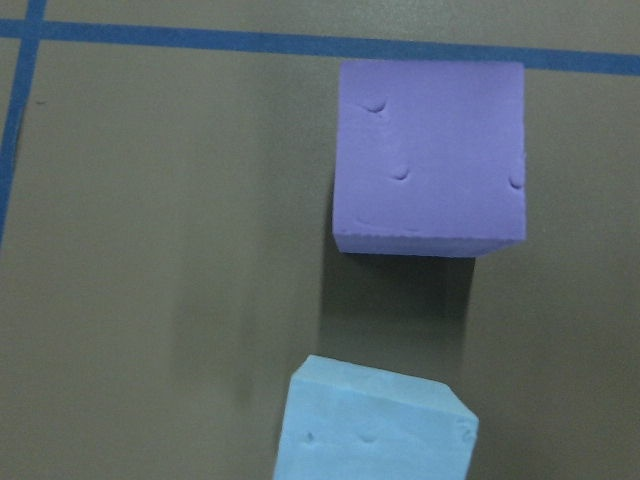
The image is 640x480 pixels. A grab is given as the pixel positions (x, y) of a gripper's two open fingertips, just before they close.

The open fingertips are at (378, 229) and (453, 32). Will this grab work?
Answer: No

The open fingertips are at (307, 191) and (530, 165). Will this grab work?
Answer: Yes

